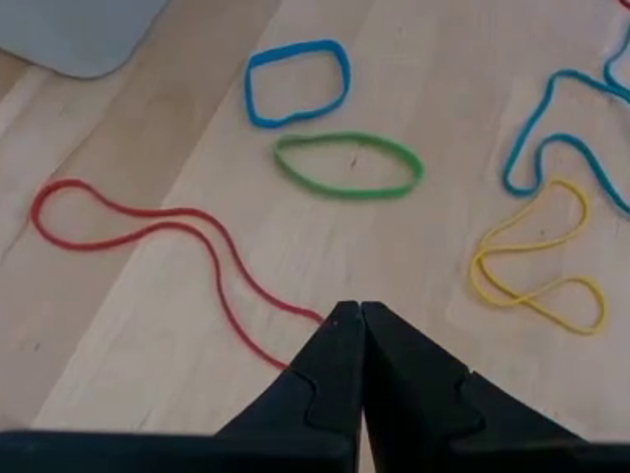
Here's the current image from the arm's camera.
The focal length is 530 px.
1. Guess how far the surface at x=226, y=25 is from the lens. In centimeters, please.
28.7cm.
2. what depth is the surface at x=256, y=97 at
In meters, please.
It's about 0.272m away.
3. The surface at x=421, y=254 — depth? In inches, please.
The depth is 10.0in.
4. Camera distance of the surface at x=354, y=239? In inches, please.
That's 9.9in.
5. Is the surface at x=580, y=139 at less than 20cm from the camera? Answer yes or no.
no
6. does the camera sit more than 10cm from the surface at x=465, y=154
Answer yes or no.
yes
